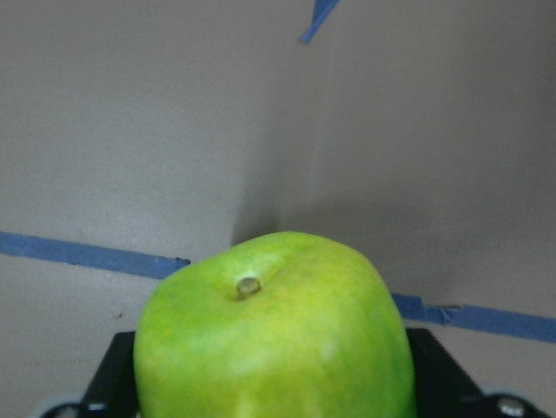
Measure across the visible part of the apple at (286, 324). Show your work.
Physical size ≈ 7.5 cm
Opposite edges: (139, 324), (402, 324)
Size in the image = 402 - 139 = 263 px
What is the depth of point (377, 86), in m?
0.18
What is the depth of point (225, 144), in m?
0.19
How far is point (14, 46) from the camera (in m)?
0.20
